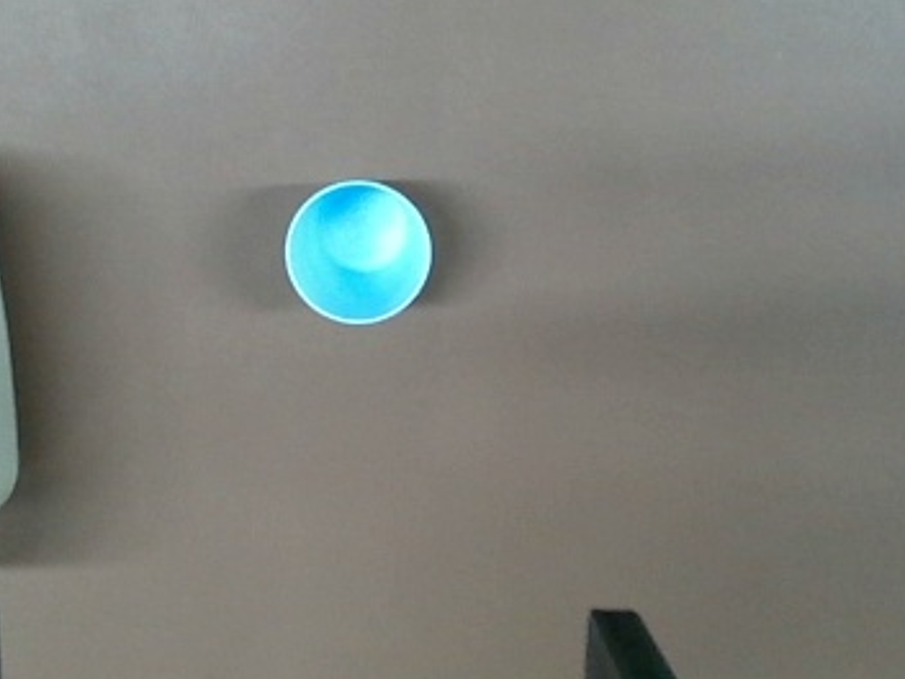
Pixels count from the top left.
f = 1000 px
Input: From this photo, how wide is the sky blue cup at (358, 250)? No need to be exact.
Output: Approximately 8 cm
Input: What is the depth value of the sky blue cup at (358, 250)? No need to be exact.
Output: Approximately 61 cm
